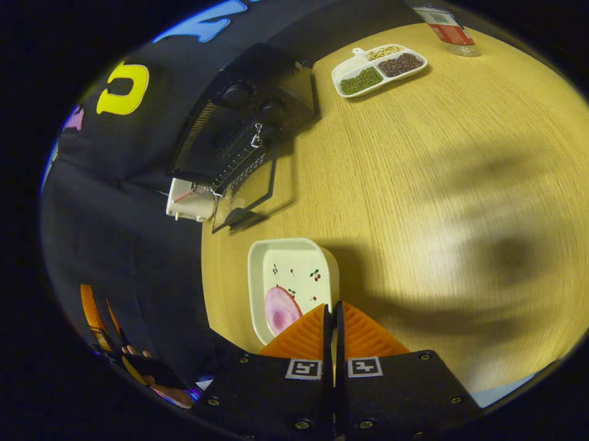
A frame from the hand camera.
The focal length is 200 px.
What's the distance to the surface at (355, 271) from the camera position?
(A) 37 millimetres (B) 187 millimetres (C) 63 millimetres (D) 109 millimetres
(B)
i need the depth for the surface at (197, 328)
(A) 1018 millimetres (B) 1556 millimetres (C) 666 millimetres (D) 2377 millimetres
(C)
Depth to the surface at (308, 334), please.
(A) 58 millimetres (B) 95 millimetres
(B)
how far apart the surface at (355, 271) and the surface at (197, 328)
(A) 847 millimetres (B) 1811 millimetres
(A)
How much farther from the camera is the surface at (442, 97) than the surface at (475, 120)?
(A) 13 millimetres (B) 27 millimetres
(B)
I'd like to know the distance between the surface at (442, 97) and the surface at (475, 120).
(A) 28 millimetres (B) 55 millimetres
(B)
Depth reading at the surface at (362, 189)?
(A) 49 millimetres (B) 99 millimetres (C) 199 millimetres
(C)
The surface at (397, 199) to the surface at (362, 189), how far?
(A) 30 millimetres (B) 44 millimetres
(B)
